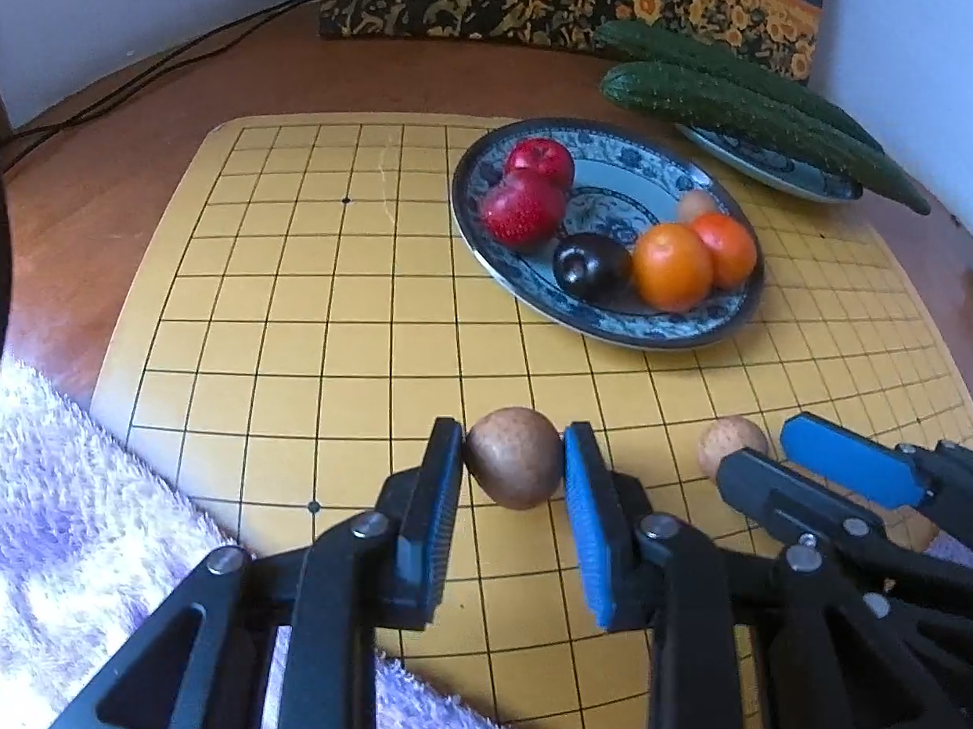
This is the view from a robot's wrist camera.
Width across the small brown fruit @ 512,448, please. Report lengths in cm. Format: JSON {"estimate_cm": 2.3}
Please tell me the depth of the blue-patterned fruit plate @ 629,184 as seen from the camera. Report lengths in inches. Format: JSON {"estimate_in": 9.5}
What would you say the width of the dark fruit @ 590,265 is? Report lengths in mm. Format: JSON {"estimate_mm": 28}
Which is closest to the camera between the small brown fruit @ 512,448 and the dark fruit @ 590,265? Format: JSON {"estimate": "small brown fruit"}
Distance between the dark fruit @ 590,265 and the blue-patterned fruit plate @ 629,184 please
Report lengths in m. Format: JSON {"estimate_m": 0.096}
